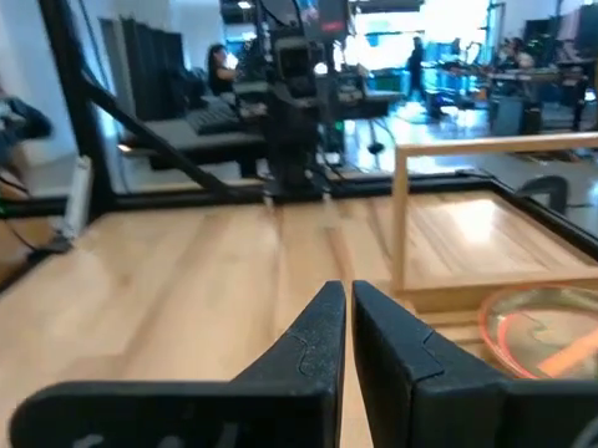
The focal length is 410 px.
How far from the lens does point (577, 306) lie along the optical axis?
375 mm

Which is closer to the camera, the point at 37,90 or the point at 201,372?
the point at 201,372

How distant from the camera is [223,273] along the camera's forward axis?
1.667ft

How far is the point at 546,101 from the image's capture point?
4174 mm

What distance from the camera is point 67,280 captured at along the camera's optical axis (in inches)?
20.36

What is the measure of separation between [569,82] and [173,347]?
4876 mm

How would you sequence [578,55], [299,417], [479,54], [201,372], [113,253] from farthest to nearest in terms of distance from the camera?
[479,54]
[578,55]
[113,253]
[201,372]
[299,417]

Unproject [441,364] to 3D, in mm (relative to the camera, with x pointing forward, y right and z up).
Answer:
(61, 22, -22)

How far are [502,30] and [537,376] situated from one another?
5.06 m

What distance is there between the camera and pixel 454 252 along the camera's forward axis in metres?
0.52

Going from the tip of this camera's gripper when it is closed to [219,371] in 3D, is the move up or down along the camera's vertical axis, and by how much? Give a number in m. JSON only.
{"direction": "down", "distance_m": 0.106}

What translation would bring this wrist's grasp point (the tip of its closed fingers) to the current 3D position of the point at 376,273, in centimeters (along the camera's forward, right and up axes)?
(37.4, 7.9, -4.0)

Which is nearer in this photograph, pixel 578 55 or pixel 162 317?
pixel 162 317

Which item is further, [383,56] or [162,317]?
[383,56]

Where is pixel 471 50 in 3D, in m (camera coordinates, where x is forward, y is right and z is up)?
(4.516, 1.972, 1.982)

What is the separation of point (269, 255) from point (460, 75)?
4.80 meters

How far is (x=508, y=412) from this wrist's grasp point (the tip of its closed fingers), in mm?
73

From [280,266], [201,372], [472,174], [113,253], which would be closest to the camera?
[201,372]

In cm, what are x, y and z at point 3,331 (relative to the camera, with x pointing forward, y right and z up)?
(42.0, -30.2, -11.0)

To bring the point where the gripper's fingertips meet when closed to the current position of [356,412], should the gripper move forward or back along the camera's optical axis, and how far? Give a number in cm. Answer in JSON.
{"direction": "forward", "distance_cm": 18.6}

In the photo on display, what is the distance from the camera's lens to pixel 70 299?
0.47 metres

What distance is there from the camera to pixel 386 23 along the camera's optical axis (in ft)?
15.07

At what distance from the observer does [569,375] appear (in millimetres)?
301

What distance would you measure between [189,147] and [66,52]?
0.38 meters

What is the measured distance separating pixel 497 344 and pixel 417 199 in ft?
1.33

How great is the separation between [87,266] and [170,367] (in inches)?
10.59

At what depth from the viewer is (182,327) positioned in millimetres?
406
